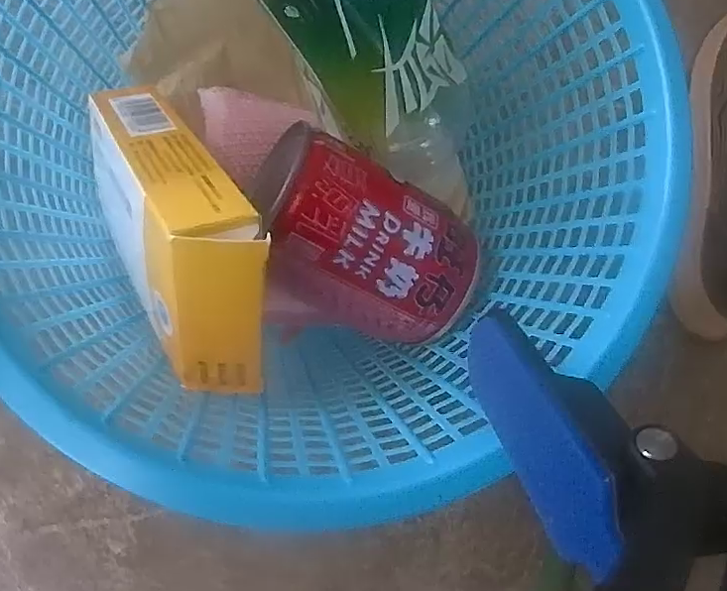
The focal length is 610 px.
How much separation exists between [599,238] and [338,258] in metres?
0.096

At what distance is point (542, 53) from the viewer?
0.238 m

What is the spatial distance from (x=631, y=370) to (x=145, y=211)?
14.68 inches

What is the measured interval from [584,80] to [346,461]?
16.1 cm

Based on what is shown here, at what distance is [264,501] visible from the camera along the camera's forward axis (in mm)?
158

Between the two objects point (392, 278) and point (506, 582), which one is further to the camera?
point (506, 582)

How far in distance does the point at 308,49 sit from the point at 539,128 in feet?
0.366

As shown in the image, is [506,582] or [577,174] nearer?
[577,174]

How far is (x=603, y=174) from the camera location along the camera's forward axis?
217 millimetres

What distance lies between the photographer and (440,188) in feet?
1.009

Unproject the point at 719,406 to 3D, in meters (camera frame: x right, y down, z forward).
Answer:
(0.303, 0.108, 0.450)

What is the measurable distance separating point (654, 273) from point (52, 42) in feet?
0.783

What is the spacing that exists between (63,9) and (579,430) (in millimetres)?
231

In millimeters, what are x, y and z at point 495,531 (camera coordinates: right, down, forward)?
(98, 168, 405)

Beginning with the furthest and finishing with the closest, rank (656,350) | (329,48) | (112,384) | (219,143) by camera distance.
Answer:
(656,350)
(219,143)
(329,48)
(112,384)

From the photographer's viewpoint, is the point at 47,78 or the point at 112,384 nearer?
the point at 112,384

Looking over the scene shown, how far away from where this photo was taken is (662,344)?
0.432 metres

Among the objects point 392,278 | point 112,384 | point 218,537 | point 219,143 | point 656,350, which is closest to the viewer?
point 112,384

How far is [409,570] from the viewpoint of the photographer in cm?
39.4

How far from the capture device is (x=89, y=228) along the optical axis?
25.2 cm

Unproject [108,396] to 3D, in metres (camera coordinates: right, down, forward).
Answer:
(-0.074, 0.033, 0.170)

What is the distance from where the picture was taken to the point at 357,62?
211 millimetres

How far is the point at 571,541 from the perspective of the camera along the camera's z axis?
7.9 centimetres
